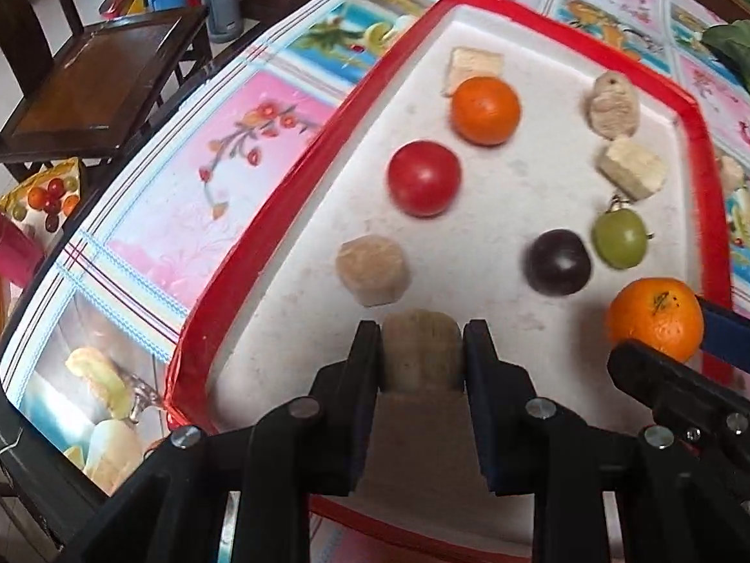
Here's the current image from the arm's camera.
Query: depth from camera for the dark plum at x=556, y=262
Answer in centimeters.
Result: Looks like 14.7cm.
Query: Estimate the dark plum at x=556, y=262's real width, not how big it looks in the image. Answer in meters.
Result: 0.028m or so.
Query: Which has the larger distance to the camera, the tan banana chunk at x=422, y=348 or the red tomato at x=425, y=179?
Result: the red tomato
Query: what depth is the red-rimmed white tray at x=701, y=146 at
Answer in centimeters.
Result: I'd say 20.9cm.
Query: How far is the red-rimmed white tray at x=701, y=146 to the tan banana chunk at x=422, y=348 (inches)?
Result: They're about 9.1in apart.
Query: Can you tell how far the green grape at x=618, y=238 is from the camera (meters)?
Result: Roughly 0.161m.
